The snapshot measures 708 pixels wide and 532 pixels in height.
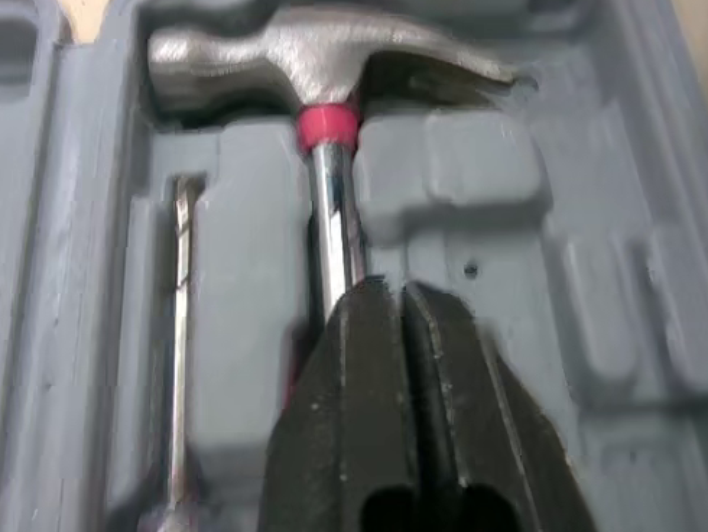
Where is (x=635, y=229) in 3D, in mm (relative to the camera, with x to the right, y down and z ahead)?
(52, -7, 102)

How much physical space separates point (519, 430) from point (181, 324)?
65mm

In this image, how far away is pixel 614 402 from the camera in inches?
3.68

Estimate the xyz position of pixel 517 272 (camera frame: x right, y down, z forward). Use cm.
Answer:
(3.0, 0.1, 10.4)

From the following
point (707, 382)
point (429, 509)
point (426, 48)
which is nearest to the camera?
point (429, 509)

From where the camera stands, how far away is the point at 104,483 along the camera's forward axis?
0.096 meters

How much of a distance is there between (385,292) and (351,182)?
0.030 m

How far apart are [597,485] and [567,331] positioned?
26 millimetres

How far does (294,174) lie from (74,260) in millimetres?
44

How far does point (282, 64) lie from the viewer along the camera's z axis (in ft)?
0.393

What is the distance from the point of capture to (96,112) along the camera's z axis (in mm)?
117

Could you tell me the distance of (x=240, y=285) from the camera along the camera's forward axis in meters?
0.103

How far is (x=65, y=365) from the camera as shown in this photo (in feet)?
0.330

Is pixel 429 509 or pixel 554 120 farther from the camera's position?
pixel 554 120

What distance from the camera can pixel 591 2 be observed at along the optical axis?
0.398 ft

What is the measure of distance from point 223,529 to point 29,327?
5.1 cm

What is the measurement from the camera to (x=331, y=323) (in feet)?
0.281

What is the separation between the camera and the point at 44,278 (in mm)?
108

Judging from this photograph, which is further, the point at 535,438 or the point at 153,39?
the point at 153,39

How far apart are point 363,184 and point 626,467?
68 millimetres

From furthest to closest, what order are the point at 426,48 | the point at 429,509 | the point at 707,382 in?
the point at 426,48 > the point at 707,382 > the point at 429,509

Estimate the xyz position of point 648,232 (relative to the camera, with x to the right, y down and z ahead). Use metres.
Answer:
(0.054, -0.006, 0.101)
